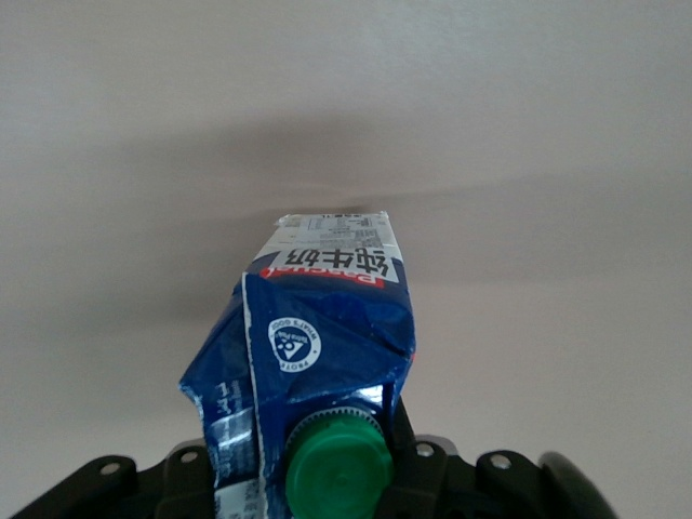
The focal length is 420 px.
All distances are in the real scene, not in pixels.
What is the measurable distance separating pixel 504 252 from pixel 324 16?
0.23 metres

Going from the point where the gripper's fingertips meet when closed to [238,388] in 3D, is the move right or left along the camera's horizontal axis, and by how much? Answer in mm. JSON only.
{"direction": "left", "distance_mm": 20}

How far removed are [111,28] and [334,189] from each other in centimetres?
19.0

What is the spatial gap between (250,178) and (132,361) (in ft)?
0.70

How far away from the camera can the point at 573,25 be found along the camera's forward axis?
0.28 m

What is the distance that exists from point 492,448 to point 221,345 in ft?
1.32

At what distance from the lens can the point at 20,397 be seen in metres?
0.41

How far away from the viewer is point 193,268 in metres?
0.36

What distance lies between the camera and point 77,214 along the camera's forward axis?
1.108ft

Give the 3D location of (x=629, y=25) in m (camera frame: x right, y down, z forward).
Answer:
(0.193, -0.162, 0.285)

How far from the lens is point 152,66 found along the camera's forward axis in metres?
0.30

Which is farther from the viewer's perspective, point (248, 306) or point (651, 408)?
point (651, 408)

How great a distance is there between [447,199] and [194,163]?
0.20 metres

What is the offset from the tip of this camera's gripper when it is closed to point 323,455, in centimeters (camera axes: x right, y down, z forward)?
(0.4, -0.7, -5.0)

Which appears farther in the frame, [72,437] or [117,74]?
[72,437]

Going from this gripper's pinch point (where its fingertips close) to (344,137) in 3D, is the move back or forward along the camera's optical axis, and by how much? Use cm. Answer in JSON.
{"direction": "forward", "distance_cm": 15.1}

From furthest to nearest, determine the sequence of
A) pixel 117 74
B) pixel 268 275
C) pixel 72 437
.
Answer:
pixel 72 437 > pixel 117 74 > pixel 268 275

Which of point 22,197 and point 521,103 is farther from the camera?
point 22,197

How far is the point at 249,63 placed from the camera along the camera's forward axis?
11.62 inches

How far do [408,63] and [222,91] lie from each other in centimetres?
13.5

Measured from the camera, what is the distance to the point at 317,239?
0.21 meters

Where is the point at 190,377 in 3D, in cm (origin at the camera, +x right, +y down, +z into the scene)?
(-4.4, 3.3, 11.7)

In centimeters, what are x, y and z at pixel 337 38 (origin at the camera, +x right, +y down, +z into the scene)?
(-0.8, -15.5, 28.9)

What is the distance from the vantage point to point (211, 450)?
4.28 inches

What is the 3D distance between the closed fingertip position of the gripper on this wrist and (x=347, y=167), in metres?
0.21

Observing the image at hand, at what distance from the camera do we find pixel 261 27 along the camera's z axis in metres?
0.29

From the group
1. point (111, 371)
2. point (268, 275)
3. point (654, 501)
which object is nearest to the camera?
point (268, 275)
